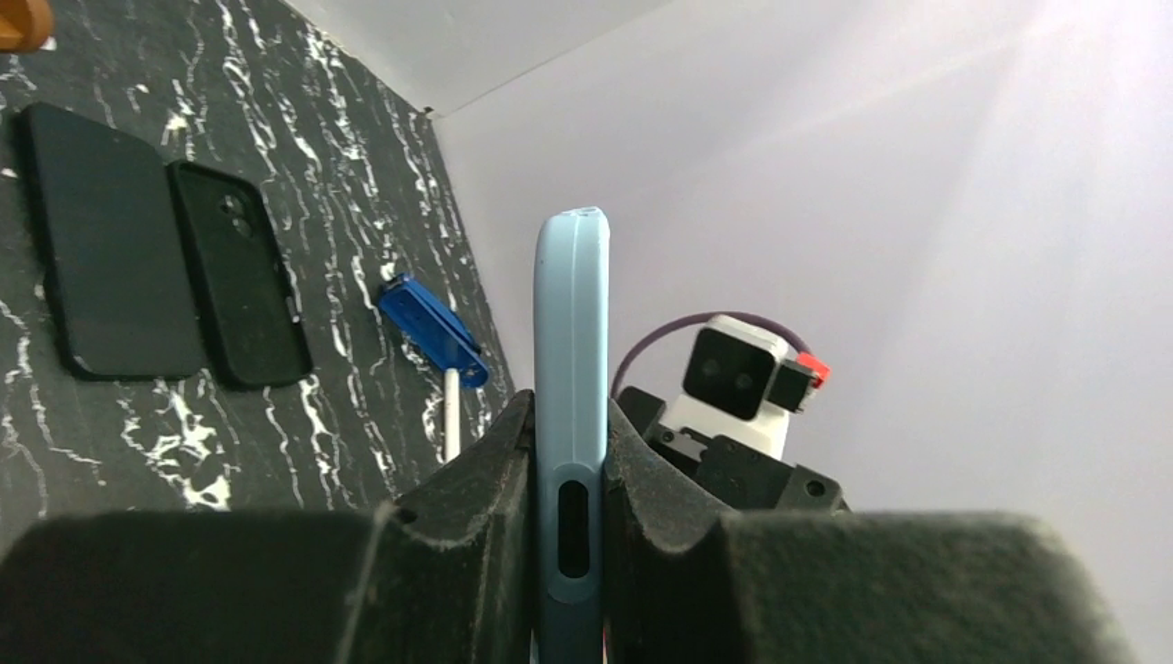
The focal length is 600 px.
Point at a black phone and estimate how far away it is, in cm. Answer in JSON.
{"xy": [104, 213], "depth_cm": 31.4}
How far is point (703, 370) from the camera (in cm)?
30.1
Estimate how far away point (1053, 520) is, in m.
0.659
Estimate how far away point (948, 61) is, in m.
0.715
